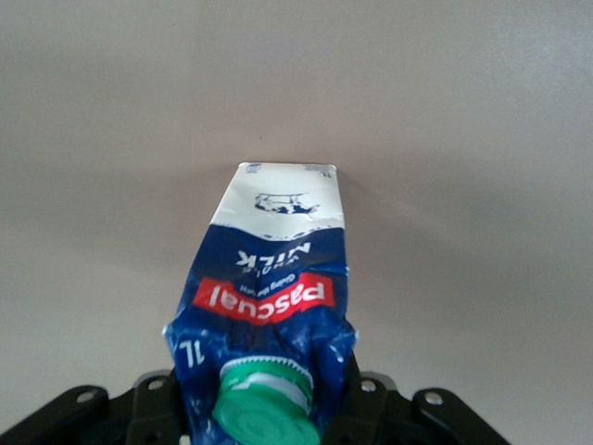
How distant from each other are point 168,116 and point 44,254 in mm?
177

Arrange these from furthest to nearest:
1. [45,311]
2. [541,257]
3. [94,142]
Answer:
[45,311] → [541,257] → [94,142]

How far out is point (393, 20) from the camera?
0.765 ft

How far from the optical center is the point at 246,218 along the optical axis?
0.180 metres

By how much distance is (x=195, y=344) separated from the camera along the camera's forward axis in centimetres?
11.2

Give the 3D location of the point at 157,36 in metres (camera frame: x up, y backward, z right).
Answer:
(0.127, -0.241, -0.096)

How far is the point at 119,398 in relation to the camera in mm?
116

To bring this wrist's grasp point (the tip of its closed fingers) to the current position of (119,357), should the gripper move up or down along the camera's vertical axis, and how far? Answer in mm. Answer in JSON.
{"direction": "down", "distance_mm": 78}

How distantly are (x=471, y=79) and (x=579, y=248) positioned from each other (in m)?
0.177

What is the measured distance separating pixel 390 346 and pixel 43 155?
346mm

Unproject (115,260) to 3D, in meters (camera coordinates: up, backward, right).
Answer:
(-0.032, -0.317, -0.163)

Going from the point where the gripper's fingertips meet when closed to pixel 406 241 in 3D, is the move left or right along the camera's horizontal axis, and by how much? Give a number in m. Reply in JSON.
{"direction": "right", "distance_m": 0.101}

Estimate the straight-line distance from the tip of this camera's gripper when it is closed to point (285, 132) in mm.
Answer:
163

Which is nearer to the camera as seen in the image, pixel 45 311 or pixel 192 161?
pixel 192 161

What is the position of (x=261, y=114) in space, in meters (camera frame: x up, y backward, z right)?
(0.080, -0.261, -0.027)

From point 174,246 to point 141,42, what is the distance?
6.22 inches

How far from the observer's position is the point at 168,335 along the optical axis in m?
0.112

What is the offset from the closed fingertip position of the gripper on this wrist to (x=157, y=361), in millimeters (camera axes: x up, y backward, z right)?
(-82, -204, -134)

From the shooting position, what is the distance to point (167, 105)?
0.851 ft

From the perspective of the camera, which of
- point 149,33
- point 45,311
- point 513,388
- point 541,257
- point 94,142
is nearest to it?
point 149,33

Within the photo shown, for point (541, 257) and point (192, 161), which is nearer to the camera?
point (192, 161)

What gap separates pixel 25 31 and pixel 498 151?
34.5 cm

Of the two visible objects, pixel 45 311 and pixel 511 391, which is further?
pixel 511 391

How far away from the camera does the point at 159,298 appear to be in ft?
1.094

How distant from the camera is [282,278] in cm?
13.8

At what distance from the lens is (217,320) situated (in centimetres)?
11.7

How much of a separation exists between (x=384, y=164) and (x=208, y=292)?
189 mm
